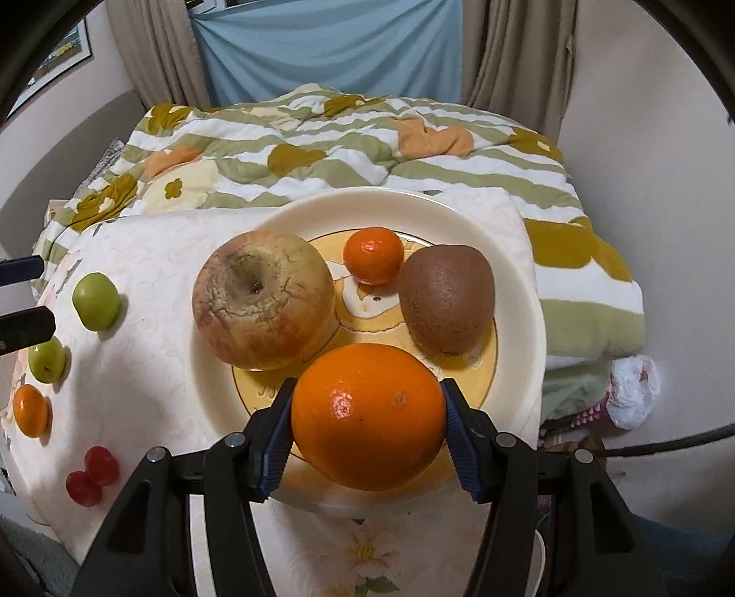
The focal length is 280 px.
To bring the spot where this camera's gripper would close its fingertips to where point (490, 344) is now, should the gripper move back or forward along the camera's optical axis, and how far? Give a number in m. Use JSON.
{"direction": "forward", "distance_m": 0.023}

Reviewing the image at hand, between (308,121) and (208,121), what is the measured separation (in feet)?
1.15

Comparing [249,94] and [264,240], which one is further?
[249,94]

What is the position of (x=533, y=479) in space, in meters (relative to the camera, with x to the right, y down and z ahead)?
(0.042, 0.043, 0.054)

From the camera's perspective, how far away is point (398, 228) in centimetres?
20.0

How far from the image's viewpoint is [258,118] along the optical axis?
707mm

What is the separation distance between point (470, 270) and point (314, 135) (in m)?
0.80

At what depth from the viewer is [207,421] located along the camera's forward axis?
11.2 centimetres

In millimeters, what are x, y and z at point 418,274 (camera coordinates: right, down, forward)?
(26, -20, 142)

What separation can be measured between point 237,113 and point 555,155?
103.7 centimetres

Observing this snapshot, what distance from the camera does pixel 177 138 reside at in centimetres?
64.6

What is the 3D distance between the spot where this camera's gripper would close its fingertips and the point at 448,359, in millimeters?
51

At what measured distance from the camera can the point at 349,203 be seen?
0.20m

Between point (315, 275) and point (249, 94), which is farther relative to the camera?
point (249, 94)

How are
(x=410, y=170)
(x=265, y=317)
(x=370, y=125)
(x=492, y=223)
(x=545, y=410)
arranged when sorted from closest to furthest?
(x=265, y=317) < (x=492, y=223) < (x=545, y=410) < (x=410, y=170) < (x=370, y=125)

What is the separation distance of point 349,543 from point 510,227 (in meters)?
0.24

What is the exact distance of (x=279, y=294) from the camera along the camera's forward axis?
114mm

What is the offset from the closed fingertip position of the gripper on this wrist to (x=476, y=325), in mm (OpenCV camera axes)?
(51, -31, 0)

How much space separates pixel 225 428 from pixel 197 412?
1.6cm

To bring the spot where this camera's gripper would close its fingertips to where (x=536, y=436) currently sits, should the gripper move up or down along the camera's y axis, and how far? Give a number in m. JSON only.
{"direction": "down", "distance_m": 0.028}

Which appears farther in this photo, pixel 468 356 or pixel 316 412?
pixel 468 356

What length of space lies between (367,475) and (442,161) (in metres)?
0.70

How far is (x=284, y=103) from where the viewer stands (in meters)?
0.83

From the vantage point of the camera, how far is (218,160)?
600 millimetres

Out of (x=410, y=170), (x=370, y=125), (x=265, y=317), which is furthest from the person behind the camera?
(x=370, y=125)

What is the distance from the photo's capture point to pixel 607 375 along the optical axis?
0.37m

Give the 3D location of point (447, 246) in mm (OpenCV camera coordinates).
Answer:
(43, -36, 145)
